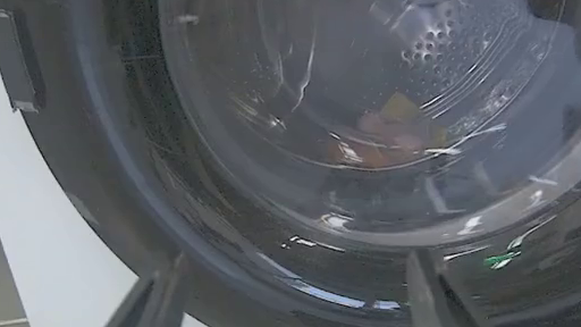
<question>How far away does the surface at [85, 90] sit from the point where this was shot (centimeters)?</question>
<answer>36.7</answer>
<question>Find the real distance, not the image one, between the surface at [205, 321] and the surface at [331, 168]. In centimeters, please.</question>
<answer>15.8</answer>
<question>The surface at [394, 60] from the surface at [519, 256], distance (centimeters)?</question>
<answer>17.1</answer>
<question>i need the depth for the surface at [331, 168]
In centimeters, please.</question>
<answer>44.2</answer>
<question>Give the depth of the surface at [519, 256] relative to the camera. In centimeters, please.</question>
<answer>40.3</answer>
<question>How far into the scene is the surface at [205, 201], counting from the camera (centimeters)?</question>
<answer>40.7</answer>
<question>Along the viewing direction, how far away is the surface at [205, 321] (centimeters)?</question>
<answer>43.3</answer>
